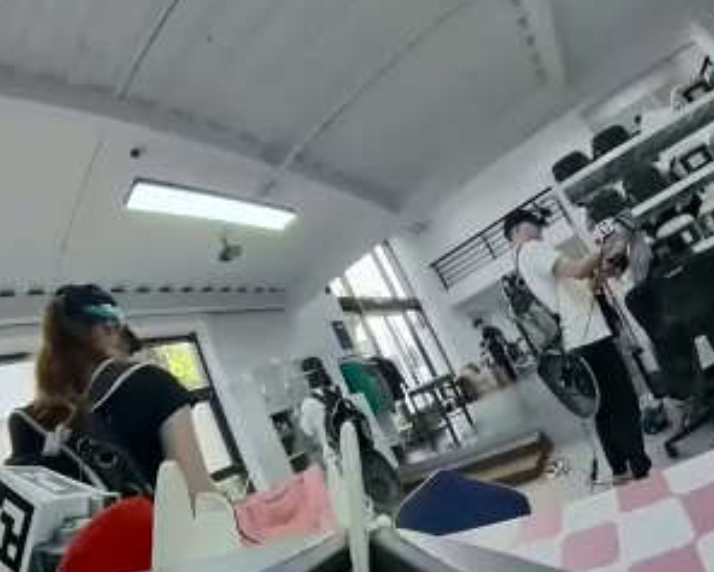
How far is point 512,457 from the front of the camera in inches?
109.62

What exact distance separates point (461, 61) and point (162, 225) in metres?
2.546

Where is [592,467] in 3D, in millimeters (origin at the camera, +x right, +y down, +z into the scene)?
(1588, 1160, 1969)

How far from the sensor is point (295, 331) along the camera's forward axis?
4.717 m

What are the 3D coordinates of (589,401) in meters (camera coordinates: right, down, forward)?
(1.144, 0.533, 1.528)

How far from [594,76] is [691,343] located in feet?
8.947

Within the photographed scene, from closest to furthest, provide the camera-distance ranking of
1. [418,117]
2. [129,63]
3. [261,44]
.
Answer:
1. [129,63]
2. [261,44]
3. [418,117]

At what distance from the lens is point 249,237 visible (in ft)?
11.140

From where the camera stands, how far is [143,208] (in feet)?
6.369

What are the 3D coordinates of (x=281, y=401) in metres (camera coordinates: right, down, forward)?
(-0.742, 1.102, 3.338)

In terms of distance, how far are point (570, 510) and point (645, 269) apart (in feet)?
5.287

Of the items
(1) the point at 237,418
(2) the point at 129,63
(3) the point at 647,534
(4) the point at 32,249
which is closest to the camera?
(3) the point at 647,534

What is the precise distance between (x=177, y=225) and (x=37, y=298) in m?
1.345

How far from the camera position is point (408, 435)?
15.513 feet

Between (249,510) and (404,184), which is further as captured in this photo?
(404,184)

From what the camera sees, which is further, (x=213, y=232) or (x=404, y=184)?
(x=404, y=184)

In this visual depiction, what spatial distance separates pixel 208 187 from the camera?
8.456 feet

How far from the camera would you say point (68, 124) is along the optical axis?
4.752 feet

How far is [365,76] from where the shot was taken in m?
2.324

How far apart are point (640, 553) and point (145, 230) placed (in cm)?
313.2

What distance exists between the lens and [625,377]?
150.8 cm

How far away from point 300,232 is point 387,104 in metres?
1.576
